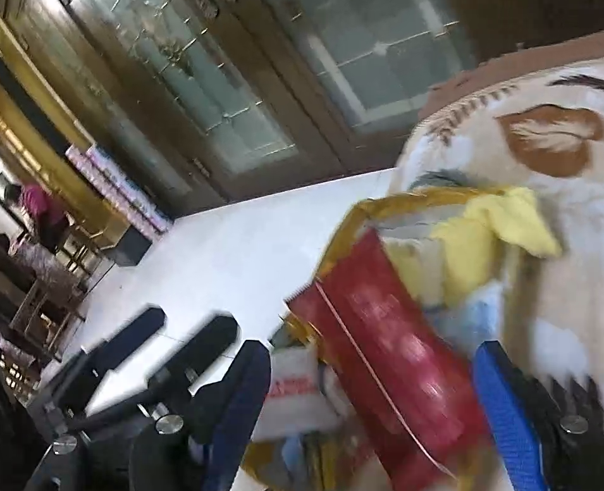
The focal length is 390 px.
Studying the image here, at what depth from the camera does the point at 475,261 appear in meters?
0.273

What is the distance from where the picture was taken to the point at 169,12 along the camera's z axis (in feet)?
3.991

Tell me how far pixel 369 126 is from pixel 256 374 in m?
1.262

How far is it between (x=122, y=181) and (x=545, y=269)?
2484 millimetres

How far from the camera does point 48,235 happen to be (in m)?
2.939

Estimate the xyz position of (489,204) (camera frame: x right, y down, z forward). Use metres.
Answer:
(0.142, -0.032, 0.272)

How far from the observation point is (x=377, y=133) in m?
1.271

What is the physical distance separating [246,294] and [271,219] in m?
0.388

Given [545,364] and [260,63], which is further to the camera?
[260,63]

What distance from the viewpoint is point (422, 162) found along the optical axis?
474mm

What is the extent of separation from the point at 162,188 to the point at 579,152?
2370 millimetres

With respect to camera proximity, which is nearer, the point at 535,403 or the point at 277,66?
the point at 535,403

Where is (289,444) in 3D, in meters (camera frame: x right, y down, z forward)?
(-0.015, 0.152, 0.273)

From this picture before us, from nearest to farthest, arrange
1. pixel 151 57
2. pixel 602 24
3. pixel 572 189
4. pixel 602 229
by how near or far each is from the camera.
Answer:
pixel 602 229
pixel 572 189
pixel 602 24
pixel 151 57

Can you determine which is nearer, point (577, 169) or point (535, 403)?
point (535, 403)

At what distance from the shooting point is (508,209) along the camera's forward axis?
26.3 cm

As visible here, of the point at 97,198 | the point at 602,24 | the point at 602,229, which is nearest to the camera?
the point at 602,229

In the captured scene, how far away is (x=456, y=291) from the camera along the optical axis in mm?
273

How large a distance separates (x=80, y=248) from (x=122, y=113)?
6.316ft

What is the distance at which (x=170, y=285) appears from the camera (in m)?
1.913

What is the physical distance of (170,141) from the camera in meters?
1.903

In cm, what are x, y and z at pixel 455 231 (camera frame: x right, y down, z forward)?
(11.9, -1.1, 28.8)

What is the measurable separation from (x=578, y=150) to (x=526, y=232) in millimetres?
145
